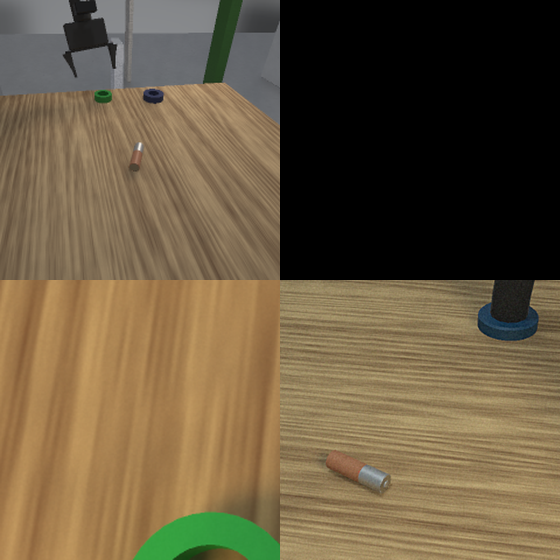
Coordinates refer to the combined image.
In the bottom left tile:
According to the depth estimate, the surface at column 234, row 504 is 227 millimeters from the camera.
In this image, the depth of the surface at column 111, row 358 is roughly 248 millimeters.
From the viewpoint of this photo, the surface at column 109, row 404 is 245 millimeters away.
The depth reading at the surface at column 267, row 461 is 227 millimeters.
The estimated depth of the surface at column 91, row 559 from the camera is 235 millimeters.
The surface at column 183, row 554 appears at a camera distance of 213 millimeters.
